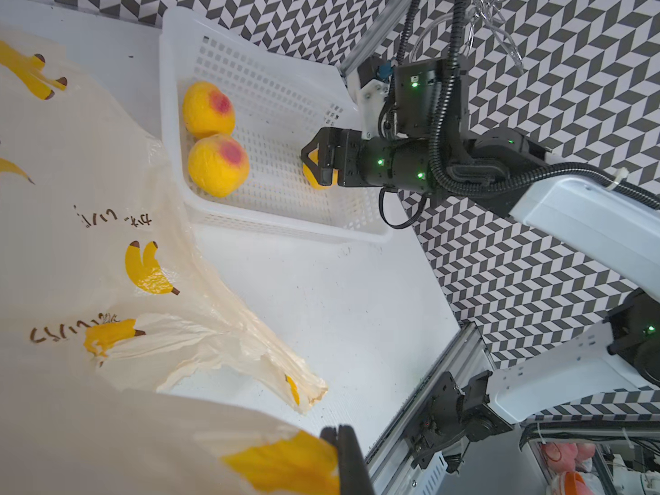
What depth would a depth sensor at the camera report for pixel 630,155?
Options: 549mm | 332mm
549mm
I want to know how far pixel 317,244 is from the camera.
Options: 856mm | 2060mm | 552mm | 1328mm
552mm
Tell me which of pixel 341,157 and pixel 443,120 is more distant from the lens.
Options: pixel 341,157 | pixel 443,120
pixel 341,157
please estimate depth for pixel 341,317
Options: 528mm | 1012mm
528mm
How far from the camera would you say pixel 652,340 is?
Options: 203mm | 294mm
294mm
